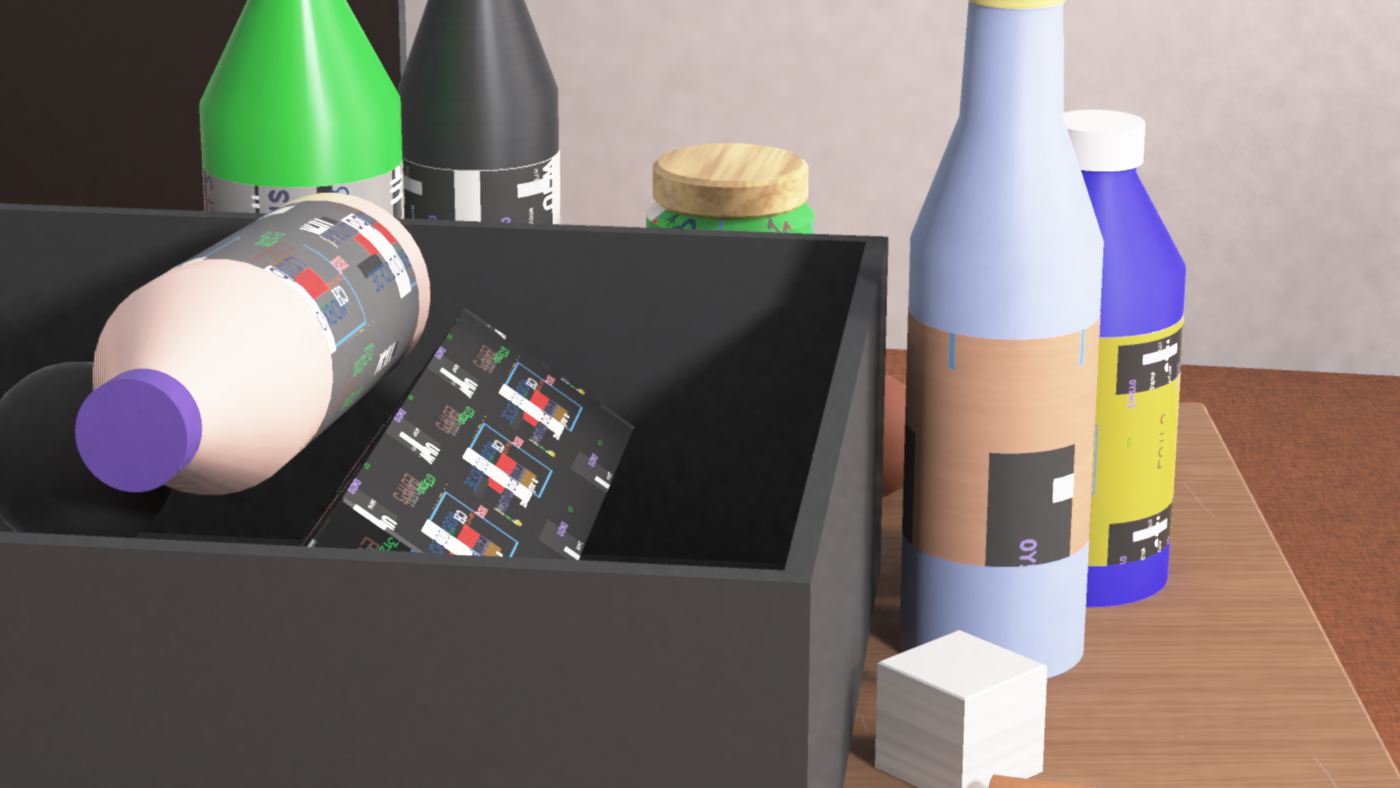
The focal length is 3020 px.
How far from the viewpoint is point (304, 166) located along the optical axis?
3.373 feet

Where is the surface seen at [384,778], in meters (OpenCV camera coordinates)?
(-0.079, 0.097, 0.759)

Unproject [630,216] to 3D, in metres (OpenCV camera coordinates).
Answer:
(-0.093, -0.238, 4.056)

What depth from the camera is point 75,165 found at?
144.68 inches

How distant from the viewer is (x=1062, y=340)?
3.038 ft

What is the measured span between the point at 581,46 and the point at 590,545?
117.52 inches

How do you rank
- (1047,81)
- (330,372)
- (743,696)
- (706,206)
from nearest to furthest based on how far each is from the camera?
(743,696) < (330,372) < (1047,81) < (706,206)

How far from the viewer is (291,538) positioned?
1.064 meters

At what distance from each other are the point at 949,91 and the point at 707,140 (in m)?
0.328

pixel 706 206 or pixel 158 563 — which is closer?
pixel 158 563

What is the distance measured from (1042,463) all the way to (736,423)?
13.3 centimetres

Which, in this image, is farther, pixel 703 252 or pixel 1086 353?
pixel 703 252

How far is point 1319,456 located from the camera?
367.2 cm

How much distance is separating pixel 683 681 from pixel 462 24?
1.381 ft

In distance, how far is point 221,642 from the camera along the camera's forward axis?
2.468 ft

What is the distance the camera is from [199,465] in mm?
811

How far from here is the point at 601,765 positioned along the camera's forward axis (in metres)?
0.751
